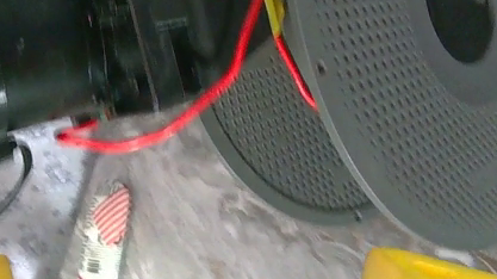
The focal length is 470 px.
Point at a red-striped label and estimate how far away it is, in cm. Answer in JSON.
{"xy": [104, 247], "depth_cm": 56.3}
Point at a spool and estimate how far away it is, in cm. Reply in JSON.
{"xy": [420, 26], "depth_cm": 16.1}
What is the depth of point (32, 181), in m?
0.724
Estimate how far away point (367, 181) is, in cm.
14.1
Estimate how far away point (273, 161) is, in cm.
20.6
